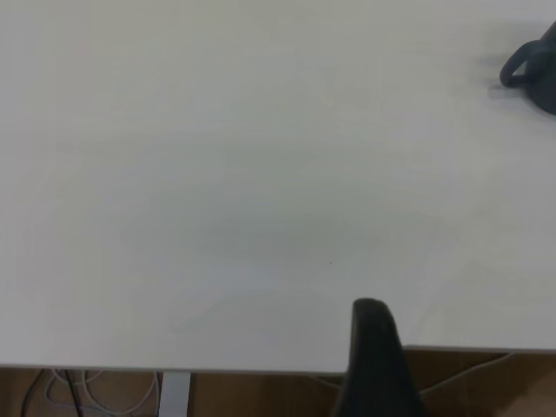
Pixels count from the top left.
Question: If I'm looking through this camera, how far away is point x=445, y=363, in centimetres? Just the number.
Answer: 129.4

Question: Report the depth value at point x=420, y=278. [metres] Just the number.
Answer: 0.490

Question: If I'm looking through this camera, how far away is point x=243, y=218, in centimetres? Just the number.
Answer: 51.2

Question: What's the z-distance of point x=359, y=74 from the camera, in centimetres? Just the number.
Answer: 58.4

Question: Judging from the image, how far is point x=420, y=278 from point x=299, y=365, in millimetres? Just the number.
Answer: 136

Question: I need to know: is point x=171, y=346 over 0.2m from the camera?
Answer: yes

